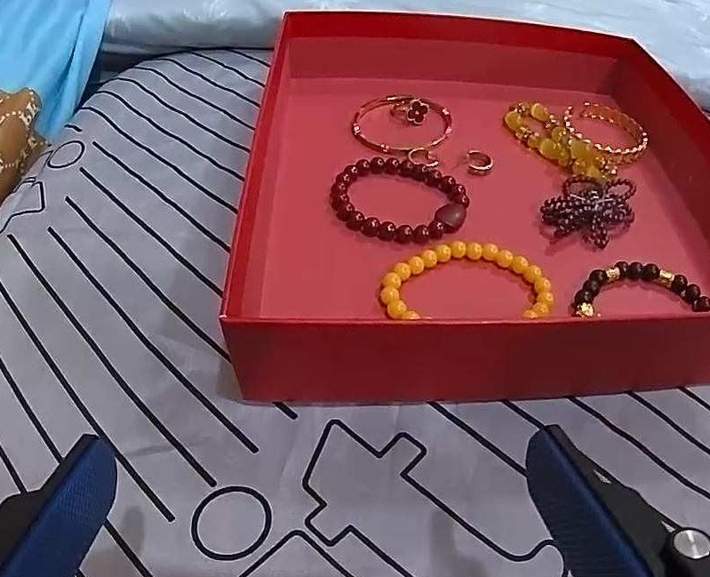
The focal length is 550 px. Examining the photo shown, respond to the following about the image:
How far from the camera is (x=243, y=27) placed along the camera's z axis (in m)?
0.35

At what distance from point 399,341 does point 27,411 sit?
14.4 cm

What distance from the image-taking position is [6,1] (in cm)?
31.8

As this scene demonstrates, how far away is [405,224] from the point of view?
0.24 meters

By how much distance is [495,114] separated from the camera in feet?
1.06

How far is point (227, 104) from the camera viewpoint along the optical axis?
0.32 m

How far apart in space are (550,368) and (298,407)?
0.293 ft

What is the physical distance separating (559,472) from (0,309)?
0.23 metres

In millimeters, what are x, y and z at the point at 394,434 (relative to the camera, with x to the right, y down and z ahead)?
(14, 51, 186)

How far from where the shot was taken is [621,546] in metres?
0.07

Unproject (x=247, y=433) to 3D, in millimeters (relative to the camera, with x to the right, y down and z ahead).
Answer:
(-37, 51, 184)

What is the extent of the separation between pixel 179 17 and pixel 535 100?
0.26 meters

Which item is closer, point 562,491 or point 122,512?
point 562,491

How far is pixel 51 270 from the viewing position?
227 millimetres

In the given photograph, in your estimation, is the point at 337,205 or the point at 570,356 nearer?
the point at 570,356

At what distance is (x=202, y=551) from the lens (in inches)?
6.11

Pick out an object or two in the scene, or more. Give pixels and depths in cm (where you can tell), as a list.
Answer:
- shallow red cardboard box (513, 355): 16.9 cm
- yellow beaded bracelet (464, 279)
